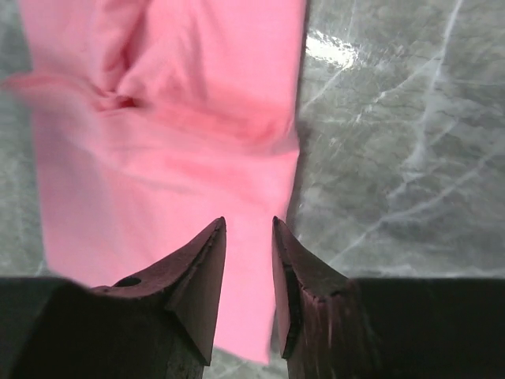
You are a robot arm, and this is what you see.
To be in line with the pink cloth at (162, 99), the fingertips should slide 5.8 cm left.
Measured along the approach axis, the fingertips are short of the pink cloth by 8.9 cm.
